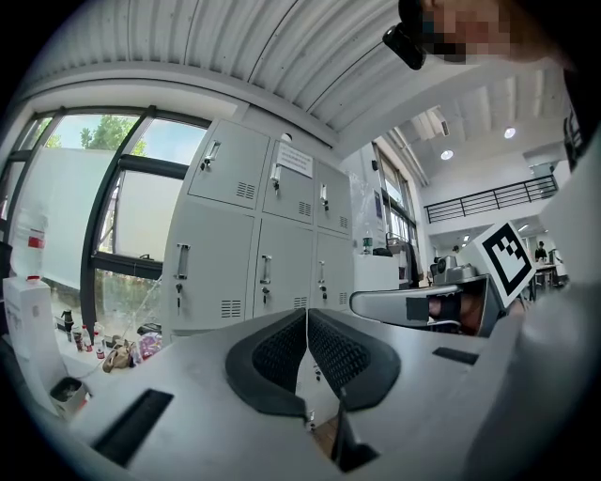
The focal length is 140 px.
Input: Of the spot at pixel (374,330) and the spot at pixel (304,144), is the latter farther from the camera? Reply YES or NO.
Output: YES.
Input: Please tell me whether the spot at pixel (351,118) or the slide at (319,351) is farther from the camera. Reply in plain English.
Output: This photo doesn't show any slide.
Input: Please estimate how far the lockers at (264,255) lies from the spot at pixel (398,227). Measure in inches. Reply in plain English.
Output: As the crow flies, the lockers at (264,255) to the spot at pixel (398,227) is 152.3 inches.
